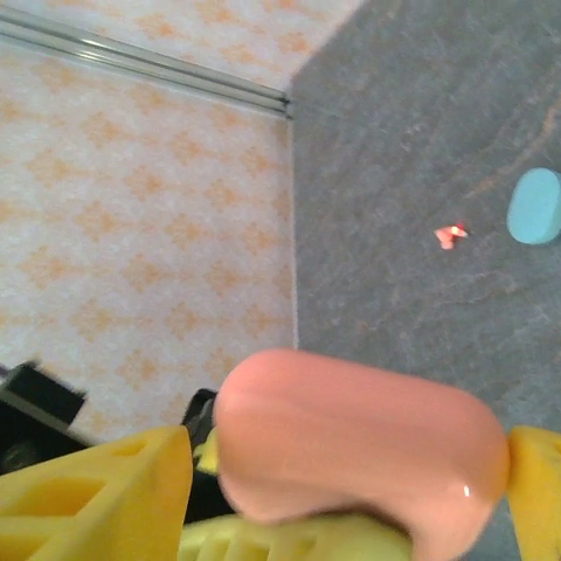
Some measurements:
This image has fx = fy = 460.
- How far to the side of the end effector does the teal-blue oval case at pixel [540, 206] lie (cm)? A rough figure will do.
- right: 15cm
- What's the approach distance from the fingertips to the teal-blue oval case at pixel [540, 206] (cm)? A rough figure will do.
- about 27cm
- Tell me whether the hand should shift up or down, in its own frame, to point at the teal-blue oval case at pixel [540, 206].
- down
